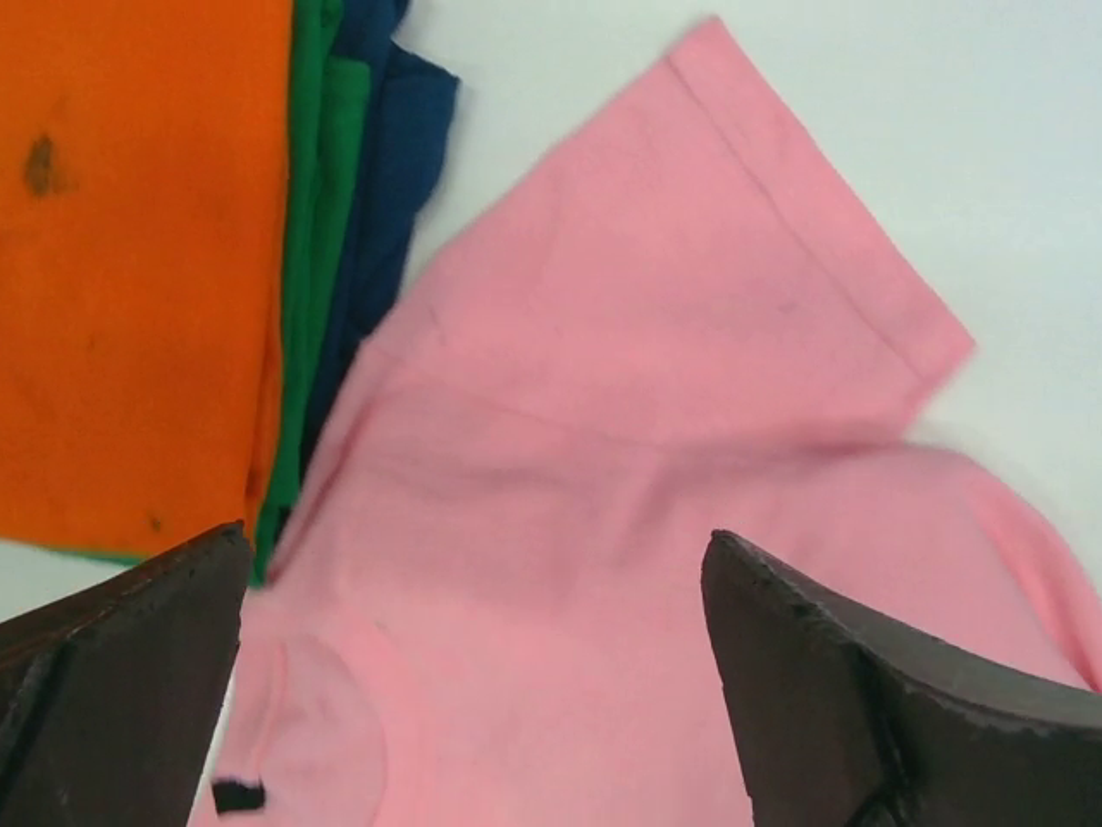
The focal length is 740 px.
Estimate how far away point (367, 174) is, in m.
0.266
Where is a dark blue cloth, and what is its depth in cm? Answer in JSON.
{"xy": [410, 104], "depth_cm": 26.7}
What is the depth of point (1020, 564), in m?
0.297
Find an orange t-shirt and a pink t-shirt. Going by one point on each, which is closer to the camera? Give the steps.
Orange t-shirt: at (30, 147), depth: about 20.7 cm
Pink t-shirt: at (648, 371), depth: about 29.1 cm
Comparison: 20.7 < 29.1
Answer: orange t-shirt
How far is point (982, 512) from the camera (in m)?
0.295
